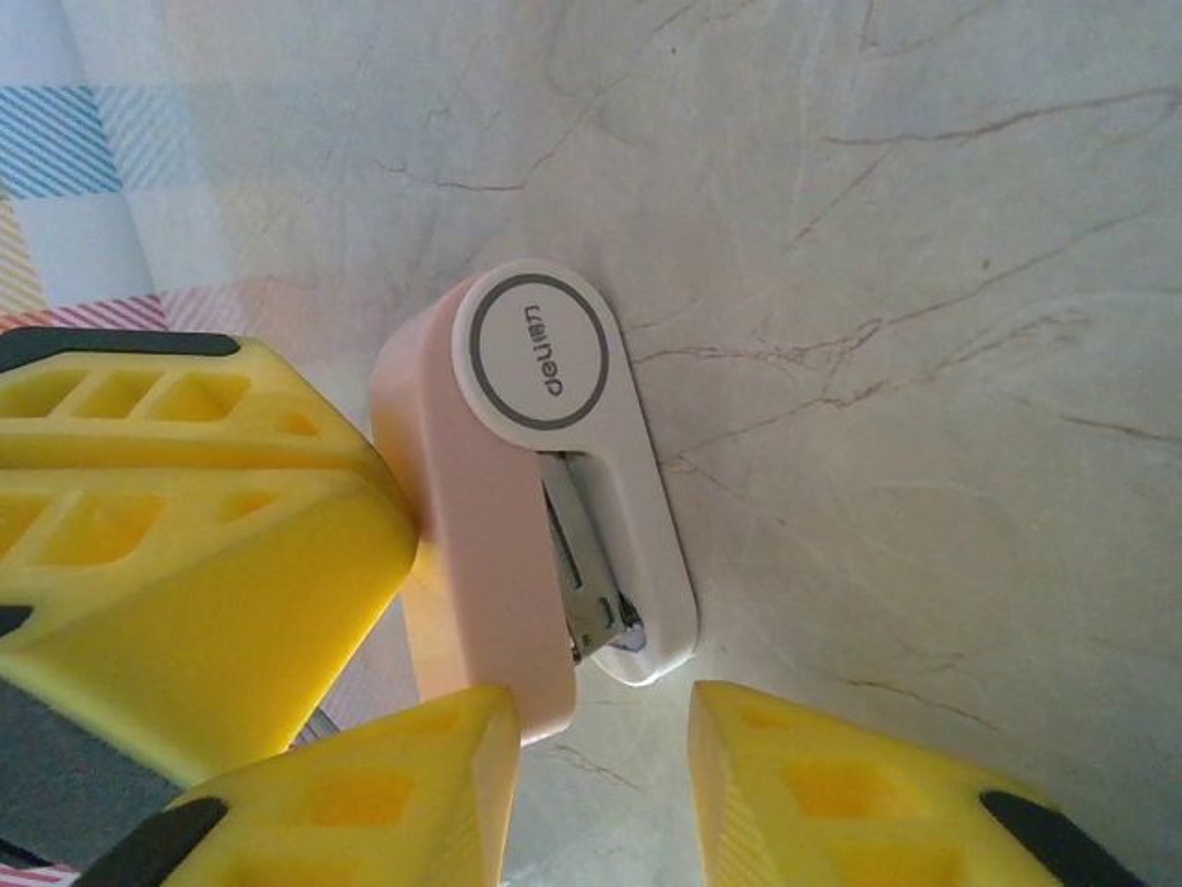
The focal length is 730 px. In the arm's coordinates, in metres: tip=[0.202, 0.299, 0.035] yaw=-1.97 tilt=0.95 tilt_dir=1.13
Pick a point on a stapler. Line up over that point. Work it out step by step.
Stapler: pixel (484, 553)
Where the gripper would land: (727, 647)
Error right in the picture ~ -0.015 m
Error up in the picture ~ 0.020 m
Picture right, in the arm's axes = (cos(yaw), sin(yaw)) = (cos(-1.97), sin(-1.97)) = (-0.389, -0.921)
Picture up, in the arm's axes = (-sin(yaw), cos(yaw)) = (0.921, -0.389)
Move = error right * picture right + error up * picture up = -0.015 * (-0.389, -0.921) + 0.020 * (0.921, -0.389) = (0.024, 0.006) m
Target = tip + move = (0.202, 0.299) + (0.024, 0.006) = (0.226, 0.305) m
Length of the move = sqrt(0.024**2 + 0.006**2) = 0.025 m
Lined up before the move (within 0.02 m)? 0.025 >= 0.02, so no
